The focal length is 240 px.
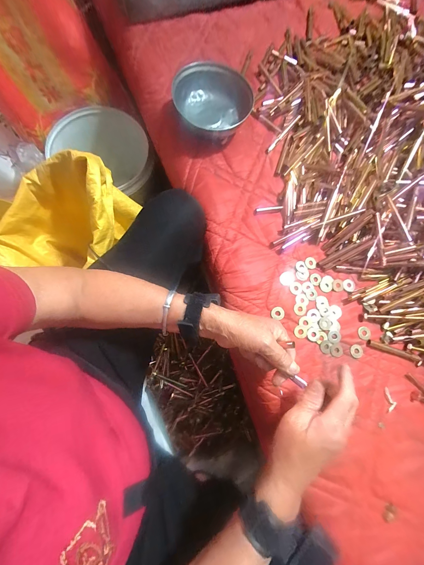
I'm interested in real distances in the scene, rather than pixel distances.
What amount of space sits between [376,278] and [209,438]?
642 millimetres

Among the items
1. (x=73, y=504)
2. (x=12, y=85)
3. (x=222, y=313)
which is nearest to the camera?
(x=73, y=504)

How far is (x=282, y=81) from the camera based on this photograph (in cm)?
49.0

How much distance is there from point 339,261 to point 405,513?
386 millimetres

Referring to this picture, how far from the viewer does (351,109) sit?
47.8 centimetres

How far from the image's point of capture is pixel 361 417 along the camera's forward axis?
0.36m

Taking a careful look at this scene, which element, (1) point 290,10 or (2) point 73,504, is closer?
(2) point 73,504

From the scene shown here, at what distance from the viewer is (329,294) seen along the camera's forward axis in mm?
411

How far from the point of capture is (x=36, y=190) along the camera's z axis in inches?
19.89

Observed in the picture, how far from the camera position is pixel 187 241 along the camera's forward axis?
43.0cm

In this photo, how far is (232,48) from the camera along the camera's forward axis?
1.706 ft

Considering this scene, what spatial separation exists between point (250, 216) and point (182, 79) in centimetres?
27.5

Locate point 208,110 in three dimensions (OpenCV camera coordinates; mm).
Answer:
(-7, -337, 478)

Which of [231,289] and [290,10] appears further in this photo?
[290,10]

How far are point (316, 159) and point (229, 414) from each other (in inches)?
26.56

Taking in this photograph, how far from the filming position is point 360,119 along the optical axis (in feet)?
1.57

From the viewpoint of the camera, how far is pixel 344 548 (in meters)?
0.31

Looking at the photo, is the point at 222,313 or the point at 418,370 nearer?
the point at 222,313

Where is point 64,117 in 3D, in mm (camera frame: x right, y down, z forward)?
(-398, -444, 656)

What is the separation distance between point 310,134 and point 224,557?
63.6 cm

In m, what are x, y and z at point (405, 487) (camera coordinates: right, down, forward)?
(0.289, 0.307, 0.339)

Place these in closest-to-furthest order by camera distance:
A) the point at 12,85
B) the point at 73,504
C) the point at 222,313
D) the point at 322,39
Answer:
1. the point at 73,504
2. the point at 222,313
3. the point at 322,39
4. the point at 12,85

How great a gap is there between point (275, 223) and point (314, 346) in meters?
0.22
